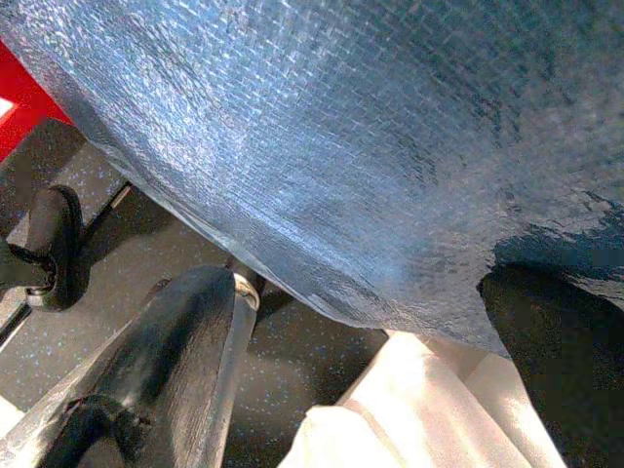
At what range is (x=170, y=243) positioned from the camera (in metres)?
0.60

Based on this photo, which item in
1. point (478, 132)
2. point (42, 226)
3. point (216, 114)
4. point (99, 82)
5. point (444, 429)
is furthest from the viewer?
point (42, 226)

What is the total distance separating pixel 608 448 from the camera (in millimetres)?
61

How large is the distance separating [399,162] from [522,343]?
0.05 meters

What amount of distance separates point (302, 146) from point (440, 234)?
0.04 meters

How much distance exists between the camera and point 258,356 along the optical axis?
0.61 m

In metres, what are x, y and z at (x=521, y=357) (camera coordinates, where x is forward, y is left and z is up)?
(0.084, -0.044, -0.027)

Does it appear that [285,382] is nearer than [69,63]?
No

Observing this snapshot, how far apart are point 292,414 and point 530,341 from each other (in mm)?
609

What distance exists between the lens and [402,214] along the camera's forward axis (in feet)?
0.29

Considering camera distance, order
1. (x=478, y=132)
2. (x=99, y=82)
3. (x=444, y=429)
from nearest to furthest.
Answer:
(x=478, y=132) < (x=99, y=82) < (x=444, y=429)

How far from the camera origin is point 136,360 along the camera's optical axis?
2.36 inches

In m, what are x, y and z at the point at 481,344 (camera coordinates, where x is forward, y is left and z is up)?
(0.126, -0.054, -0.037)

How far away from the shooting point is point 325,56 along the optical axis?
0.06 m

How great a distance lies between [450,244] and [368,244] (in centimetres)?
2.4

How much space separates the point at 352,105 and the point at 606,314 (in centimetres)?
5.6

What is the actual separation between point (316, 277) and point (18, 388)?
0.65 metres

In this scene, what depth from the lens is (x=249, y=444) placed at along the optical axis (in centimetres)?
62.2

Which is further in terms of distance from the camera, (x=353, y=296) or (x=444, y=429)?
(x=444, y=429)

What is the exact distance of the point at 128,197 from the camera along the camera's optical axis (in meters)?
0.59

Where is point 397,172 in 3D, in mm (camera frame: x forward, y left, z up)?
(76, -16, 11)

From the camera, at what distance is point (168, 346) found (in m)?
0.06

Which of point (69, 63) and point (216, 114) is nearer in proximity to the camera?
point (216, 114)
